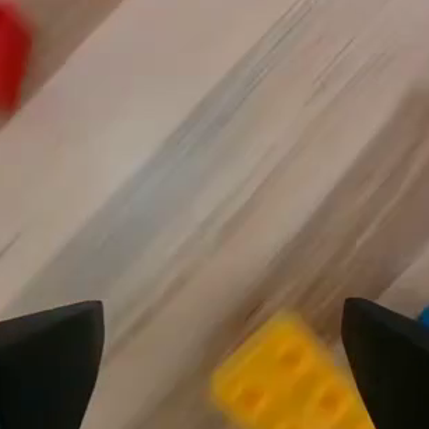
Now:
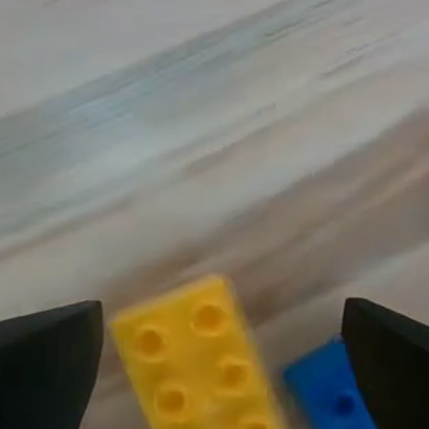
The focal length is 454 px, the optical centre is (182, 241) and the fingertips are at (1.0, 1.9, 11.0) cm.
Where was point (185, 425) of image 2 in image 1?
out of view
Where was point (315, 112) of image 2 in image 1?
[317, 131]
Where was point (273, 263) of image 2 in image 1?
[329, 278]
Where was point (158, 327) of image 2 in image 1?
[252, 379]
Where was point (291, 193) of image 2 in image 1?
[323, 211]
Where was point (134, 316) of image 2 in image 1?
[228, 378]
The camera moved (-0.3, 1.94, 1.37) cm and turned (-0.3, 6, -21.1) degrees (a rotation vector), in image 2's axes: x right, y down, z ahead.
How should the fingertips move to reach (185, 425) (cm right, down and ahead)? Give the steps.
Same point in image 1: out of view, so can't triangulate
Depth ≈ 11.8 cm
Right of the camera = (x - centre x) · depth / focal length = (185 - 182) · 11.8 / 454 = 0.1 cm
Down from the camera = (y - centre y) · depth / focal length = (425 - 241) · 11.8 / 454 = 4.8 cm
From the fingertips = (right, down, depth) - fingertips = (0.1, 4.8, 11.8) - (1.0, 1.9, 11.0) = (-0.9, 2.9, 0.8) cm
Would closing now pinch that exact spot? no
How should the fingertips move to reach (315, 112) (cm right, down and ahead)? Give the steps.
Same point in image 1: (317, 131)
Lens distortion: small
Corrected for the turn = (317, 131) rotated by (0.3, -6, 21.1) degrees = (298, 178)
Shift in y = 178 - 112 = 66 px
Pixels from centre = 178 - 241 = -63 px
Depth = (focal length · move down - pixels from centre · move ahead) / shift = (454 · 1.94 - (-63) · 1.37) / 66 = (880.76 - (-86.31)) / 66 = 967.07 / 66 = 14.7 cm
Right of the camera = (x - centre x) · depth / focal length = (315 - 182) · 14.7 / 454 = 4.3 cm
Down from the camera = (y - centre y) · depth / focal length = (112 - 241) · 14.7 / 454 = -4.2 cm
From the fingertips = (right, down, depth) - fingertips = (4.3, -4.2, 14.7) - (1.0, 1.9, 11.0) = (3.3, -6.1, 3.7) cm
Would closing now pinch that exact spot? no
